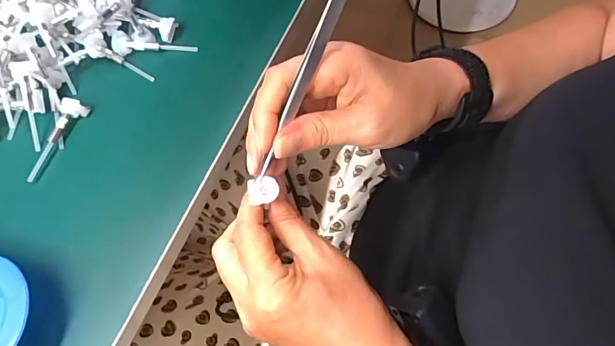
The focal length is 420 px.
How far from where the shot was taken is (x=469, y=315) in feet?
0.96

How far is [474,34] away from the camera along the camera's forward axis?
3.857 ft

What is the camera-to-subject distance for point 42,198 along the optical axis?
292 millimetres

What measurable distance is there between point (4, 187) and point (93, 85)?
10.1 centimetres

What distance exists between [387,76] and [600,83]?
0.15 metres

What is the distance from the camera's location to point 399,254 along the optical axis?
0.36m

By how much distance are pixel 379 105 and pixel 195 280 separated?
15.04 inches

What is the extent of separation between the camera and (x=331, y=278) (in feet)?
0.80

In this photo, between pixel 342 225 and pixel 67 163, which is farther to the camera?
pixel 342 225

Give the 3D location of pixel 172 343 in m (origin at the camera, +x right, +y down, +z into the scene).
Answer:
(-0.154, 0.192, 0.477)

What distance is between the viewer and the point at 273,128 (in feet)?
0.78

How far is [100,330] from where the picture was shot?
0.26 metres

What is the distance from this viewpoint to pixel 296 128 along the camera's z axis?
24.1 cm

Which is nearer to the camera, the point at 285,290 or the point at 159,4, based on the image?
the point at 285,290

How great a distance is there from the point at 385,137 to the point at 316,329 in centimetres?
11.5

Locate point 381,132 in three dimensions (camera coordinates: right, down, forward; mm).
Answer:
(42, -24, 247)

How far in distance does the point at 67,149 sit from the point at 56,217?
5.2 centimetres

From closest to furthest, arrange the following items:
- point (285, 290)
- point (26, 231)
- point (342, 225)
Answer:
point (285, 290) < point (26, 231) < point (342, 225)

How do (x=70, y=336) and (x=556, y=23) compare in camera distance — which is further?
(x=556, y=23)

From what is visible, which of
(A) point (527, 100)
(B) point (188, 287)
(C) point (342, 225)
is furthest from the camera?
(B) point (188, 287)

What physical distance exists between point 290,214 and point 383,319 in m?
0.08

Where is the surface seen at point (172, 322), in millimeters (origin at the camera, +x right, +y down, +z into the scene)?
(-157, 173, 488)

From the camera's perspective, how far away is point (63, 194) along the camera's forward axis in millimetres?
297
